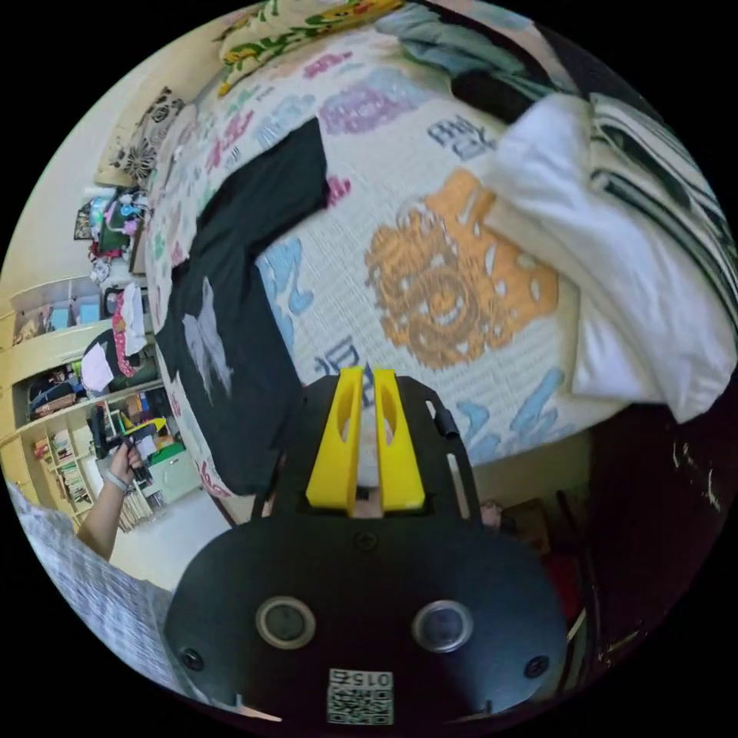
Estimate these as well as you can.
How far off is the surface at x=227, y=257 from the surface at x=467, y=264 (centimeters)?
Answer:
Just about 37 centimeters.
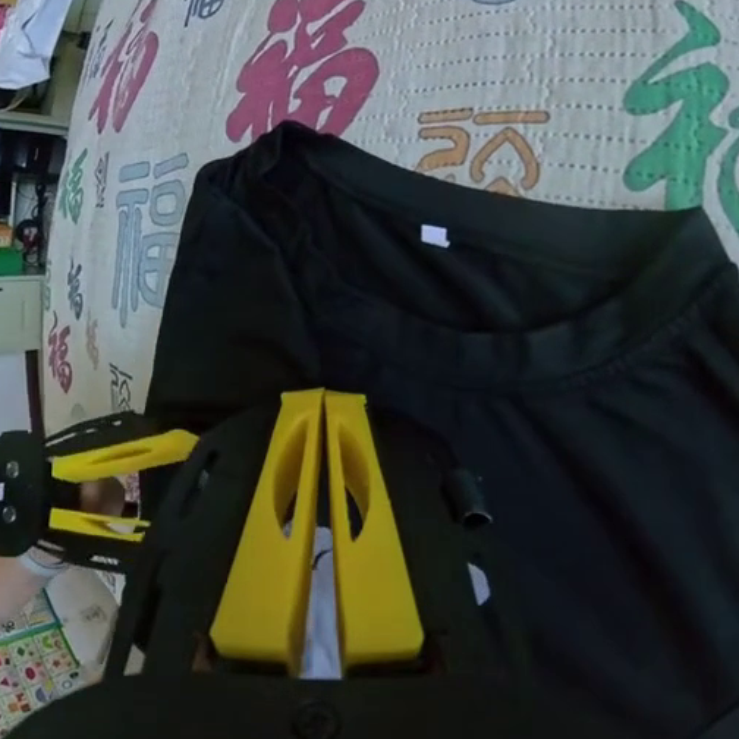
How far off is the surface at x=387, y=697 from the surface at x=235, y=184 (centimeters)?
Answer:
Just about 25 centimeters.
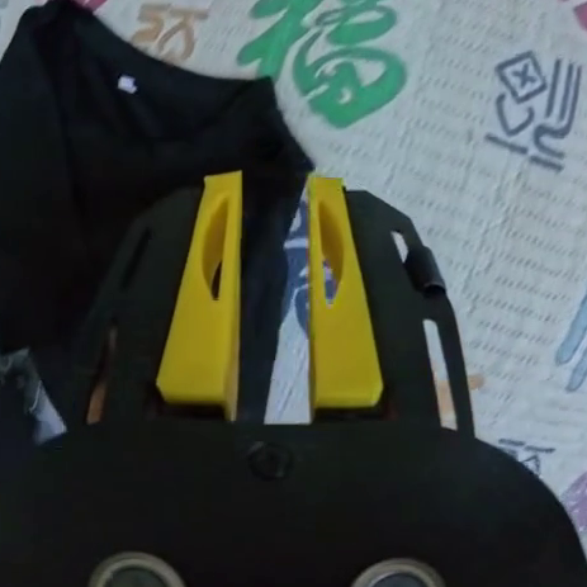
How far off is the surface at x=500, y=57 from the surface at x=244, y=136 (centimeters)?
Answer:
Just about 15 centimeters.
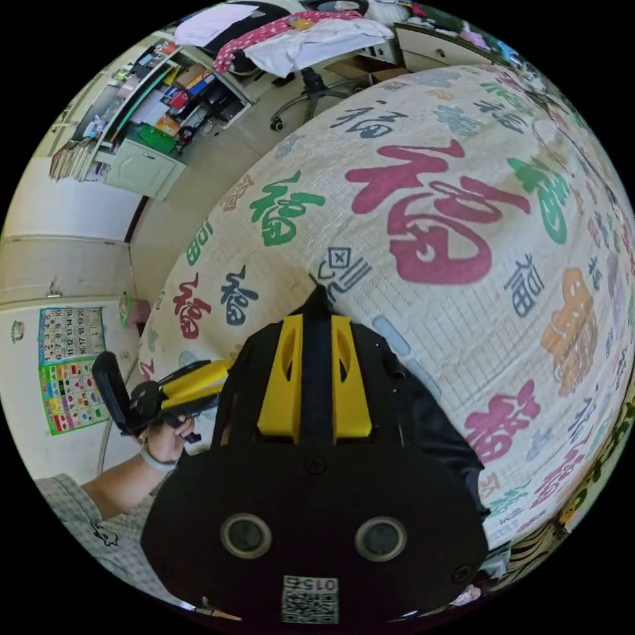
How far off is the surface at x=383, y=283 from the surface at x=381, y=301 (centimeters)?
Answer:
Just about 2 centimeters.
